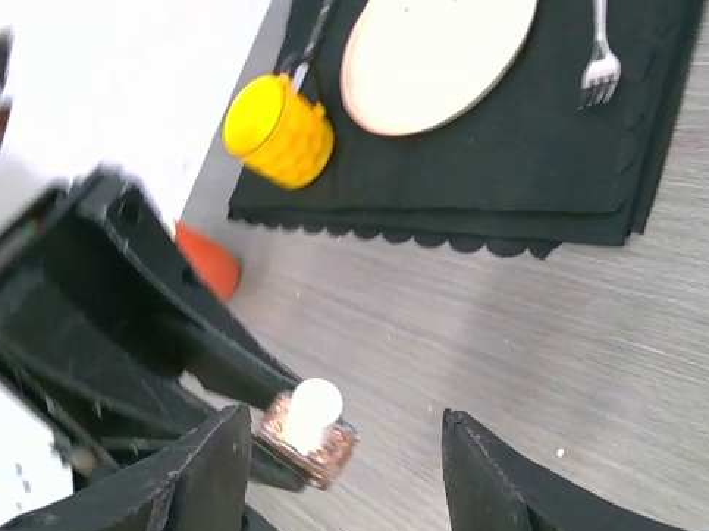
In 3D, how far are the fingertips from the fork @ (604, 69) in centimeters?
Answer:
Looks like 42.8 centimeters.
